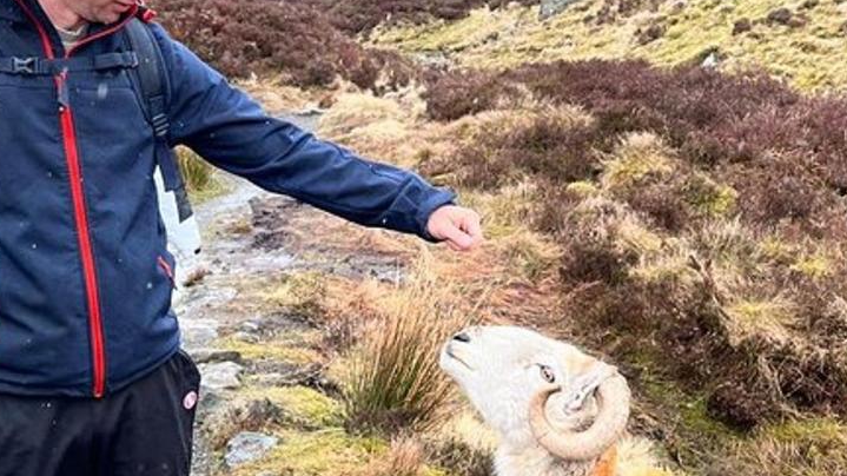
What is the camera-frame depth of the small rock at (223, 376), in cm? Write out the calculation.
Edges: (199, 372), (242, 368)
True size parallel to the image plane: about 30.5 cm
Size in the image = sqrt((242 - 199)^2 + (372 - 368)^2) = 43 px
Focal length: about 980 px
Depth = focal length * true size / size in the image = 980 * 30.5 / 43 = 695.1 cm
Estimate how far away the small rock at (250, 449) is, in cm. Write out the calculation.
Edges: (224, 455), (277, 439)
True size parallel to the image plane: about 33.7 cm
Size in the image = sqrt((277 - 224)^2 + (455 - 439)^2) = 55 px
Depth = focal length * true size / size in the image = 980 * 33.7 / 55 = 600.5 cm
